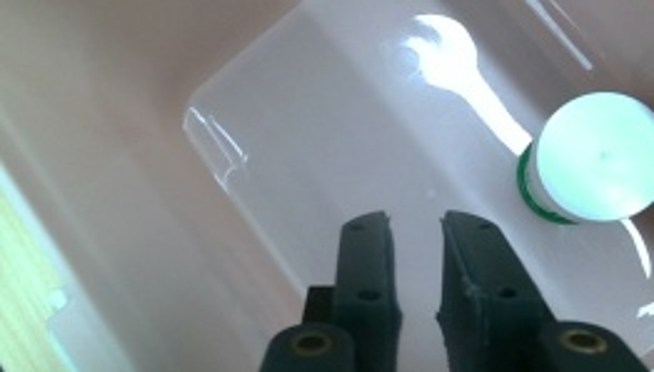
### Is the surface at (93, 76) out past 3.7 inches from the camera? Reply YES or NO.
YES.

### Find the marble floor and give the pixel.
Not found.

